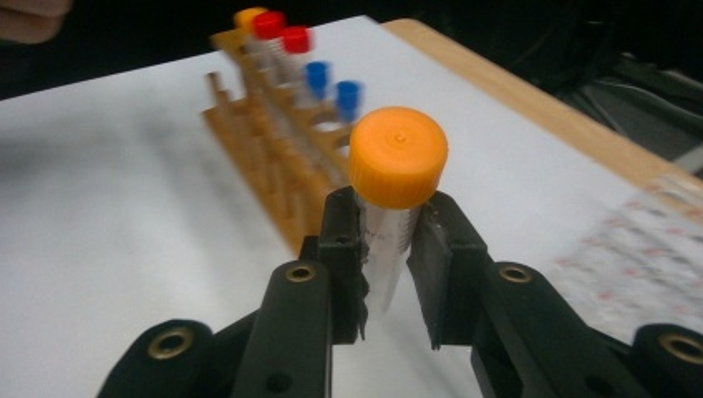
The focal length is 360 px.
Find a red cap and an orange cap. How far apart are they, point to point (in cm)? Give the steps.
Red cap: pixel (269, 20), depth ≈ 23.4 cm
Orange cap: pixel (398, 148), depth ≈ 6.1 cm
Difference across the image ≈ 12.4 cm
Depth difference = 23.4 − 6.1 = 17.3 cm
Straight-line distance = √(difference across the image² + depth difference²) = √(12.4² + 17.3²) = 21.3 cm
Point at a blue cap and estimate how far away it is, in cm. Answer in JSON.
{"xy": [347, 87], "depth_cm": 20.2}
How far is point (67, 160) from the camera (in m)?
0.333
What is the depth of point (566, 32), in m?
1.311
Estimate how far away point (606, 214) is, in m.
0.304
